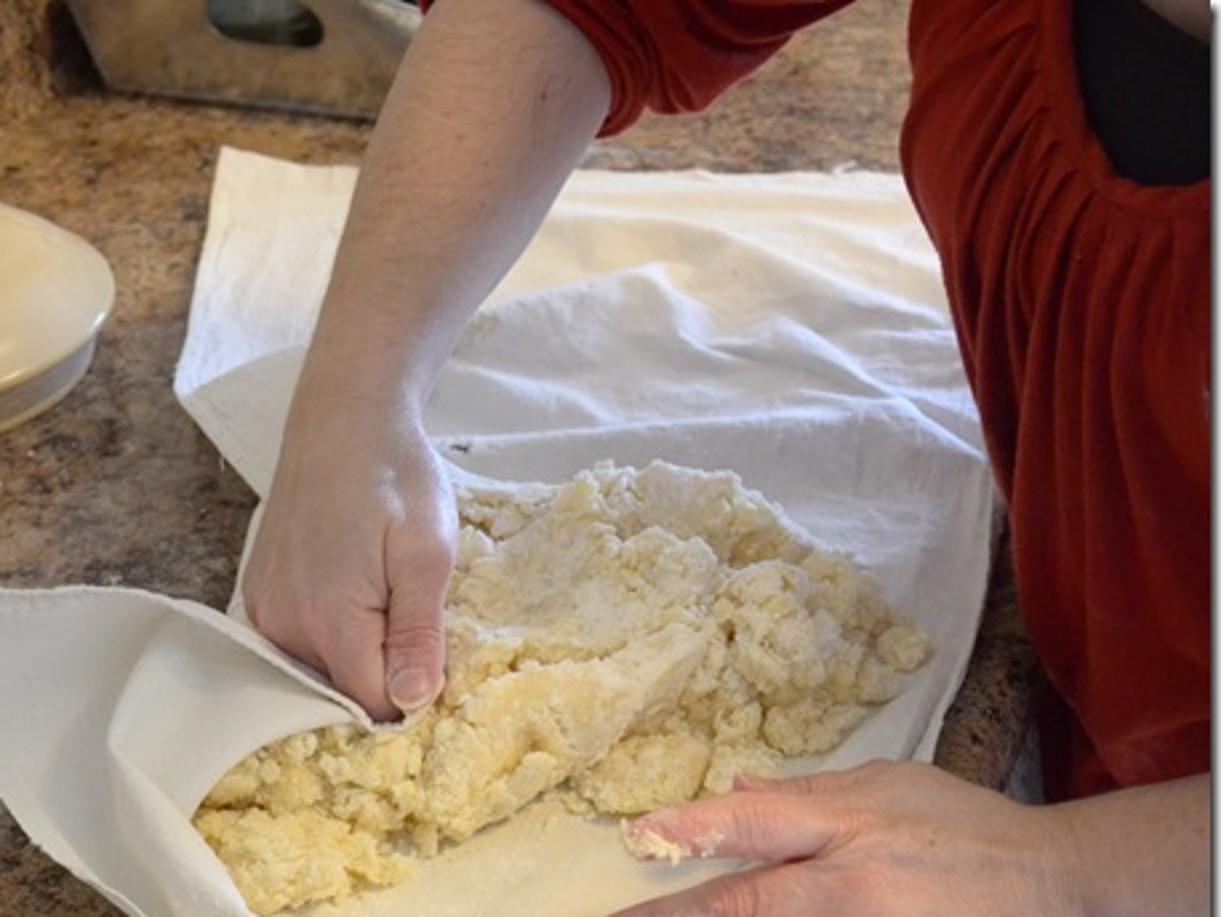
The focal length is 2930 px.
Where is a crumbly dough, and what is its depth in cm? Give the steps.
Location: (579, 683)
Edge pixels: (211, 843), (851, 566)
Size in the image = √((851 - 211)² + (843 - 566)²) = 697 px
Real size ≈ 27.1 cm
Depth = focal length · real size / size in the image = 2930 · 27.1 / 697 = 113.9 cm
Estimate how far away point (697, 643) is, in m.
1.13
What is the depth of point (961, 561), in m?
1.23
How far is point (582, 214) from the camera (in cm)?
154.0
